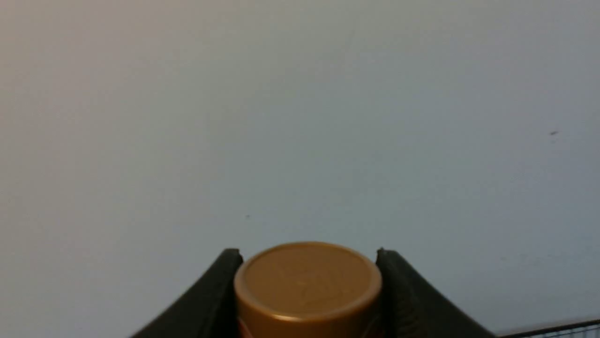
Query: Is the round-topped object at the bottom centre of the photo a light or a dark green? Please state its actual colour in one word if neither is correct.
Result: Brown
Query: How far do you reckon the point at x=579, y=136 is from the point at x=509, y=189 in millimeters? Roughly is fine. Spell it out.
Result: seventy-four millimetres
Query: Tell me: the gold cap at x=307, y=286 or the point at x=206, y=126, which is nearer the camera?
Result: the gold cap at x=307, y=286
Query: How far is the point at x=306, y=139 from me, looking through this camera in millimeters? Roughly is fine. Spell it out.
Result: three hundred twenty-one millimetres
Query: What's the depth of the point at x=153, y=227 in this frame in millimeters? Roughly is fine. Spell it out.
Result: three hundred eighteen millimetres
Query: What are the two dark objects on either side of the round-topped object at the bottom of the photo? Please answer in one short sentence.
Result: They are the fingers of a gripper.
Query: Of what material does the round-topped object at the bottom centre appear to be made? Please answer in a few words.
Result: Apparently smooth plastic
